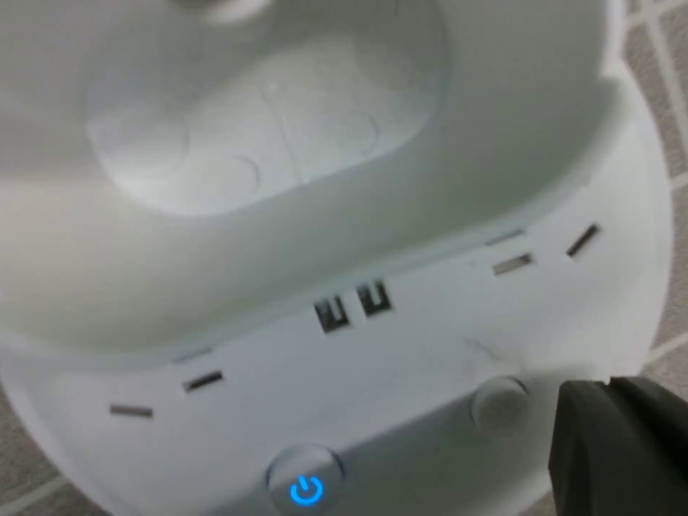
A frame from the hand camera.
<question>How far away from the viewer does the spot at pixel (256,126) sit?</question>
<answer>119mm</answer>
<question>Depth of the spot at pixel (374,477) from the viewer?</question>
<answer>129mm</answer>
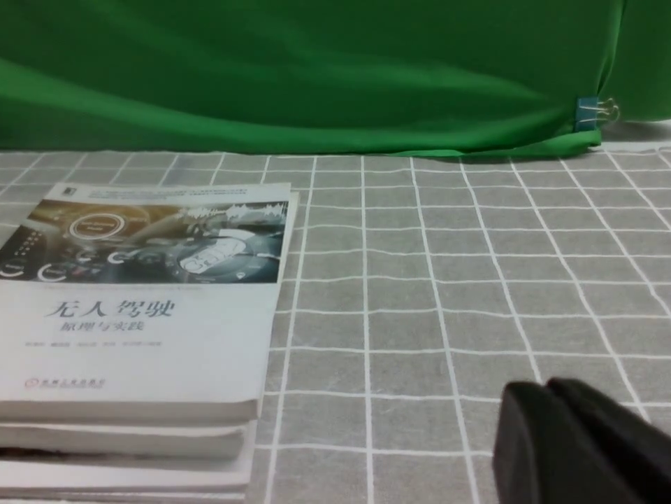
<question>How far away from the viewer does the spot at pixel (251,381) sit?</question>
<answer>299mm</answer>
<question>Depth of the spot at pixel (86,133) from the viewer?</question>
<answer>626mm</answer>
